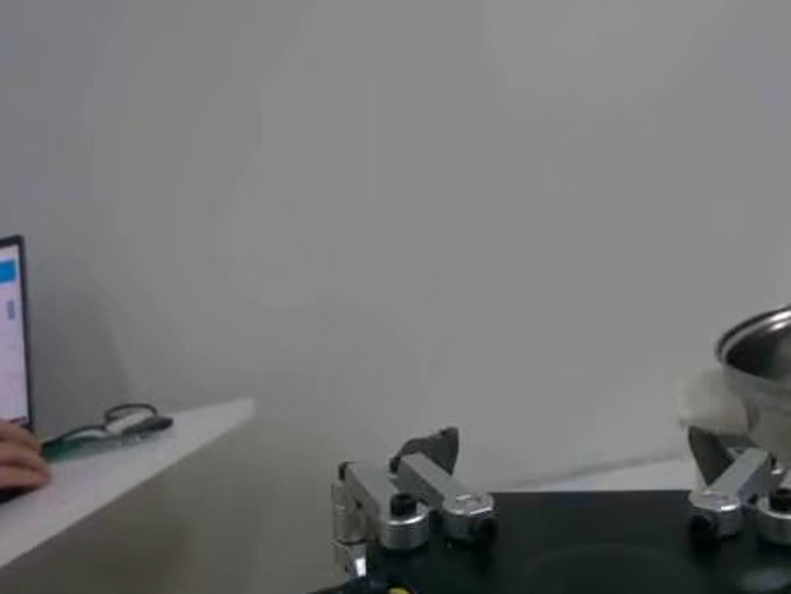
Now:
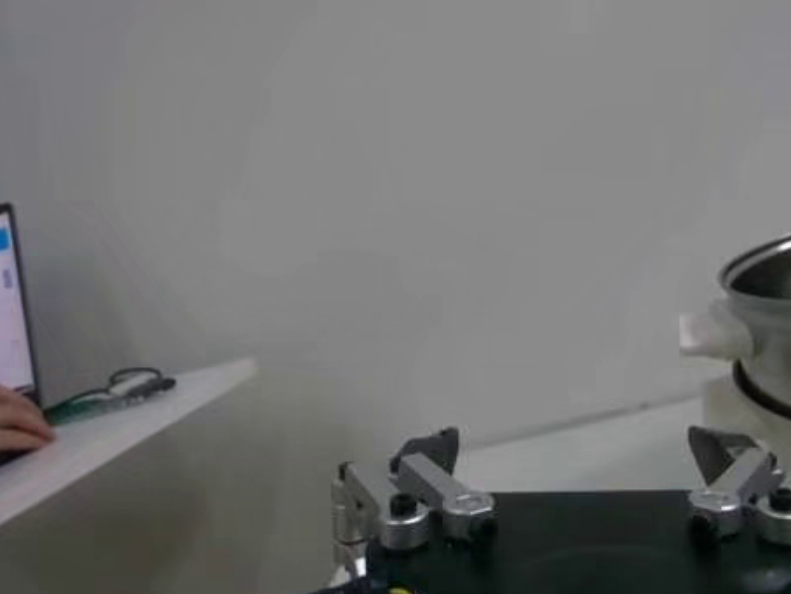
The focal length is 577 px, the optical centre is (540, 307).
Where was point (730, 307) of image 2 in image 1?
[725, 379]
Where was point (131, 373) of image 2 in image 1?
[127, 410]
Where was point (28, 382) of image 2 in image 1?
[23, 414]
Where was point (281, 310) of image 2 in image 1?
[280, 351]
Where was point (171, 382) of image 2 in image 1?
[168, 421]
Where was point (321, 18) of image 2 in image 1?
[339, 73]
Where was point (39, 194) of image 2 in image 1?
[49, 226]
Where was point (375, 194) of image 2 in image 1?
[381, 242]
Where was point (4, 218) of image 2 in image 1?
[13, 250]
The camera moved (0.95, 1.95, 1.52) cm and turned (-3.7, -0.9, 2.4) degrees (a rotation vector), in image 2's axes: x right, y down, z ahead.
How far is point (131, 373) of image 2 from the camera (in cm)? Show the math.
Match in image 1: (127, 410)
Lens distortion: small
Without the rotation = (127, 410) rotated by (3.7, 0.9, -2.4) degrees = (148, 388)
Disparity in x = 148 - 131 = 17 px
Pixels from centre = 148 - 540 = -392 px
Depth = (focal length × move right - pixels from centre × move ahead) / disparity = (577 × 0.95 - (-392) × 1.52) / 17 = (548.15 - (-595.84)) / 17 = 1143.99 / 17 = 67.3 cm
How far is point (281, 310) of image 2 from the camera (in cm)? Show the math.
Match in image 1: (280, 351)
Lens distortion: small
Without the rotation = (280, 351) rotated by (3.7, 0.9, -2.4) degrees = (293, 324)
Disparity in y = 324 - 310 = 14 px
Pixels from centre = 324 - 307 = 17 px
Depth = (focal length × move down - pixels from centre × move ahead) / disparity = (577 × 1.95 - 17 × 1.52) / 14 = (1125.15 - 25.84) / 14 = 1099.31 / 14 = 78.5 cm
